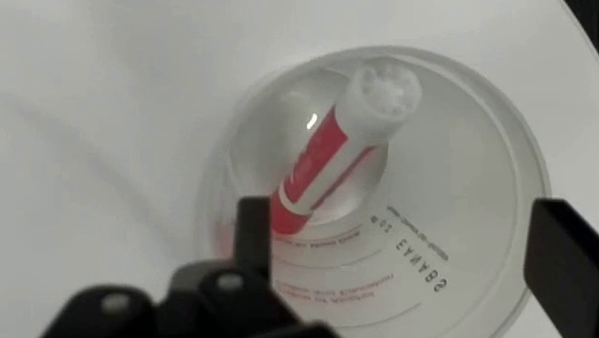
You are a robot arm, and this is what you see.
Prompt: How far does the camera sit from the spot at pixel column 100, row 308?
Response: 112 mm

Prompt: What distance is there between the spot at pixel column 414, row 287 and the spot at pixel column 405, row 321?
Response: 14 mm

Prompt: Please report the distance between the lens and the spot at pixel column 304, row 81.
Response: 280 mm

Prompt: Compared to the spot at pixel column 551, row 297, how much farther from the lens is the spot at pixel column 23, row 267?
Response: 127 mm

